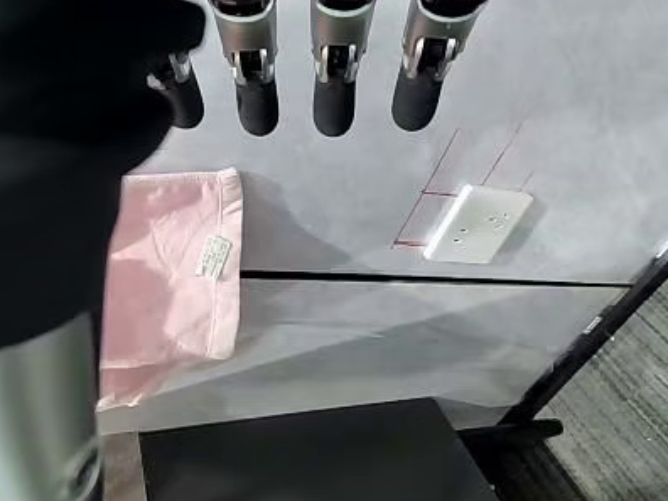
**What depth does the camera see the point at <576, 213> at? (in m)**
~0.59 m

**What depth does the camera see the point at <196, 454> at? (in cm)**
~49 cm

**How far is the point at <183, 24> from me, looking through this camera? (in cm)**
~7 cm

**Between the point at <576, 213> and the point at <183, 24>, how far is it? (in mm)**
~591 mm

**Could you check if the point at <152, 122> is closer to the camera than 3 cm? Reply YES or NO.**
NO

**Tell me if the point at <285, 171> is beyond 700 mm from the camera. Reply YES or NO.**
NO

